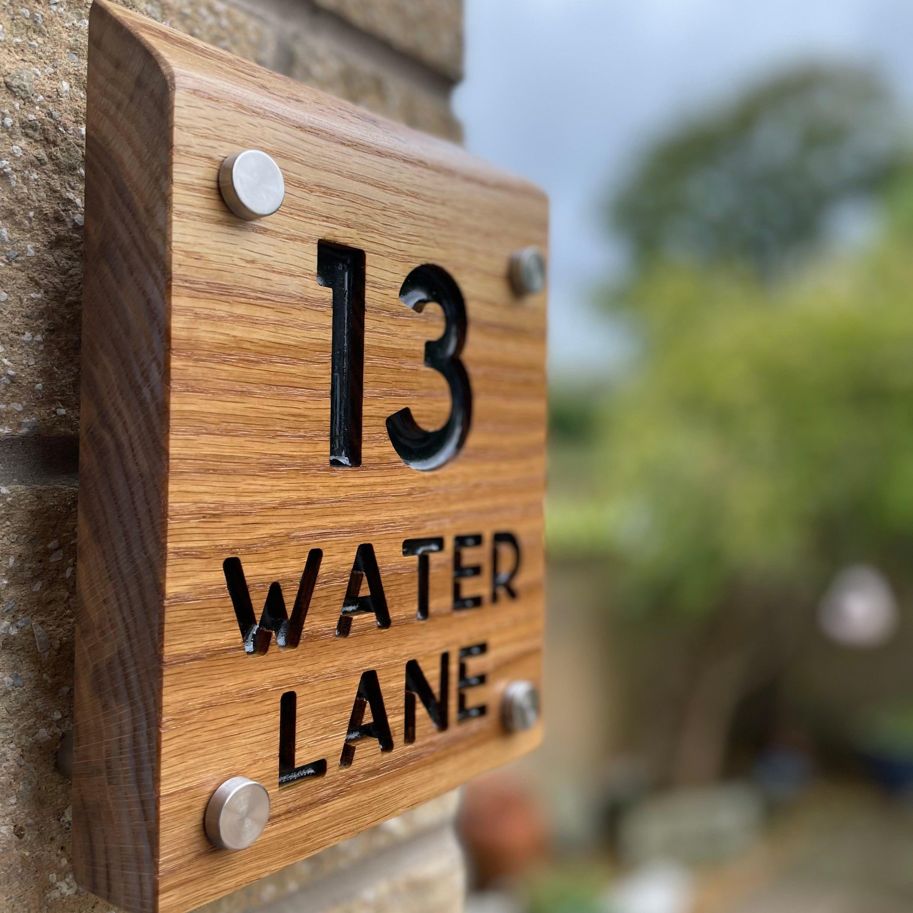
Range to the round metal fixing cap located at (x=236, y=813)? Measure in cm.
The round metal fixing cap located at (x=236, y=813) sits about 37 cm away.

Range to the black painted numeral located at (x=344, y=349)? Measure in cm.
The black painted numeral located at (x=344, y=349) sits about 41 cm away.

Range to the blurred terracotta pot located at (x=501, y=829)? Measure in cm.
The blurred terracotta pot located at (x=501, y=829) sits about 293 cm away.

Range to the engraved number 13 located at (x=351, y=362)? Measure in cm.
The engraved number 13 located at (x=351, y=362) sits about 41 cm away.

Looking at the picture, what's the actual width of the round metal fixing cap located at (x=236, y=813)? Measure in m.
About 0.02 m, judging by the image.

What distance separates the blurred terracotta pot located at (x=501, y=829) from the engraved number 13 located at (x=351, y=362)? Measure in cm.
roughly 268 cm

